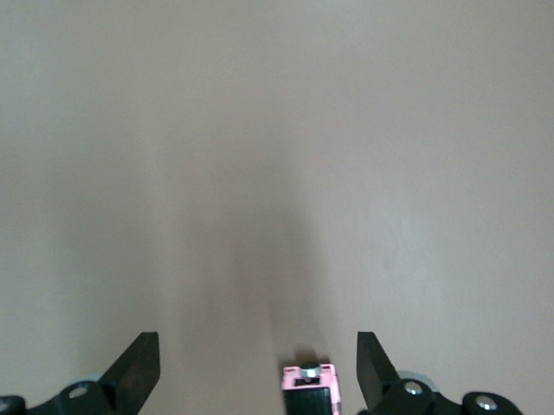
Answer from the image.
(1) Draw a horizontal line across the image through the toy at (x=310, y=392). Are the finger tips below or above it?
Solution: above
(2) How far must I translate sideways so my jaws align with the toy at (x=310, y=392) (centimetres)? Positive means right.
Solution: 3.8
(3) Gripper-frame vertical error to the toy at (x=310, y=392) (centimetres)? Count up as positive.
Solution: -11.5
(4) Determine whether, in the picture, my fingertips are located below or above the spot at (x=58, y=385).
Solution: above
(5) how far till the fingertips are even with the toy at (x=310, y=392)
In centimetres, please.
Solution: 13.0
